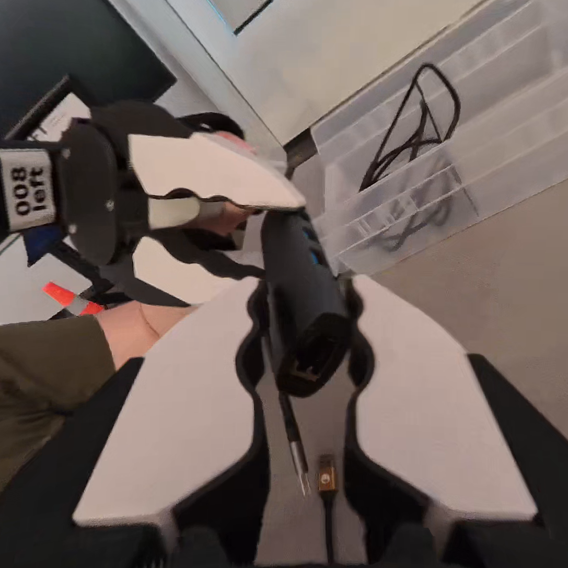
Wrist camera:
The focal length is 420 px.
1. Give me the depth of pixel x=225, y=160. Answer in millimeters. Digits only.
178
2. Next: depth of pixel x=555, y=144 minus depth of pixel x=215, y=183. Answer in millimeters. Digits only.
153
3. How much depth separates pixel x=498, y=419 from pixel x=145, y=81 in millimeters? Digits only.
1317
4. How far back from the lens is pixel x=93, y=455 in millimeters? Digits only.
73
